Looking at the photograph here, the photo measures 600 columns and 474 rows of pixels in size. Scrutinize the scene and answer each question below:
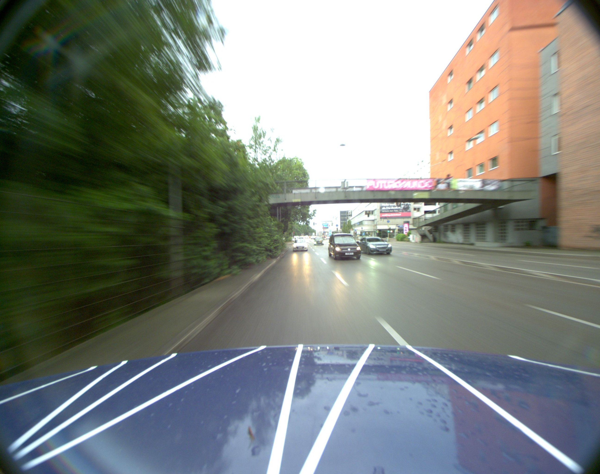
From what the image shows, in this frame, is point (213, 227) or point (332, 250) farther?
point (332, 250)

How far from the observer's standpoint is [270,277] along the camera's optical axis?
9.33 m

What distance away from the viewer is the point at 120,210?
4.14 metres

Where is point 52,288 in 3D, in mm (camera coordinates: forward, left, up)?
(3142, 3711, -736)

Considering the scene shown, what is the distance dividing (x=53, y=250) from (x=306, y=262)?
1217cm

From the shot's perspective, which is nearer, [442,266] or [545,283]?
[545,283]

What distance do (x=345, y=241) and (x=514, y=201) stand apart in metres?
17.1

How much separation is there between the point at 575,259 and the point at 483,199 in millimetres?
7905

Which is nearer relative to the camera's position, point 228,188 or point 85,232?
point 85,232

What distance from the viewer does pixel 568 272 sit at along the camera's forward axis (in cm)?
830

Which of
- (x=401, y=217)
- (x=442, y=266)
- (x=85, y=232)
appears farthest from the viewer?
(x=401, y=217)

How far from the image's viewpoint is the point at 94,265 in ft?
11.7

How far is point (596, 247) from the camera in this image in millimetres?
15098

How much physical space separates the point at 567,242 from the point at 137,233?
27.4 metres

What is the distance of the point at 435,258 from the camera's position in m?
13.4

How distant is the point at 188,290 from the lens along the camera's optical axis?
20.4 feet

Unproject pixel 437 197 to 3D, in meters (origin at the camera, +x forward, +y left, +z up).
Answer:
(18.20, -11.75, 3.65)

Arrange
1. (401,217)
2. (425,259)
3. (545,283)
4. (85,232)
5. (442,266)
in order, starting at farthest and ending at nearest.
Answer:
1. (401,217)
2. (425,259)
3. (442,266)
4. (545,283)
5. (85,232)

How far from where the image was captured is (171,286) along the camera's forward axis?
5.87 meters

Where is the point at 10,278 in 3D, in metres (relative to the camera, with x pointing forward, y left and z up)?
(2.81, 3.87, -0.51)

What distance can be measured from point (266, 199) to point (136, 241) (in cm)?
805

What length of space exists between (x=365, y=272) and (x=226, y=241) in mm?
6151

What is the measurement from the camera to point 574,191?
53.2 feet
